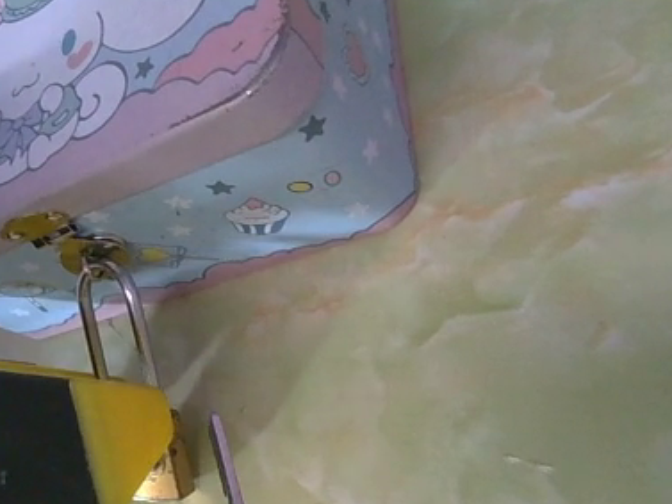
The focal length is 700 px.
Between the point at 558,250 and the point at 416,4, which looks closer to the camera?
the point at 558,250

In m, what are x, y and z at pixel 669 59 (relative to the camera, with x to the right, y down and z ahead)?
(0.079, -0.046, 0.182)

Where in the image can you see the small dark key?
(234,495)

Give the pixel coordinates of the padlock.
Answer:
(163, 472)

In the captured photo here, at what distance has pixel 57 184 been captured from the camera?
163 mm

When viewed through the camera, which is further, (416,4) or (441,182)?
(416,4)

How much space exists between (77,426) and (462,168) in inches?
4.80

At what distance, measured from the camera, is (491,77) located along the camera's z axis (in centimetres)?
20.5

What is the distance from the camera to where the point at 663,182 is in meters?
0.171

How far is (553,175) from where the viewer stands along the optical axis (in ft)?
0.608

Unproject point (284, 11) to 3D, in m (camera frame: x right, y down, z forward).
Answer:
(-0.011, -0.048, 0.144)

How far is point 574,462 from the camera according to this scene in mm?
157

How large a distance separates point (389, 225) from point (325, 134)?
4.7 cm

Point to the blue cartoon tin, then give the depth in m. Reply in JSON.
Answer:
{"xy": [141, 86], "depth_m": 0.159}

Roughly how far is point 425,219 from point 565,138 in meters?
0.041

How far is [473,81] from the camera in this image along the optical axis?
208 millimetres

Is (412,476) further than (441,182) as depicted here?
No

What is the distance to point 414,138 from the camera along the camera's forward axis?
0.208 metres

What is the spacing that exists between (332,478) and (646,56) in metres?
0.132

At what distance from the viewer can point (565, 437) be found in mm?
160
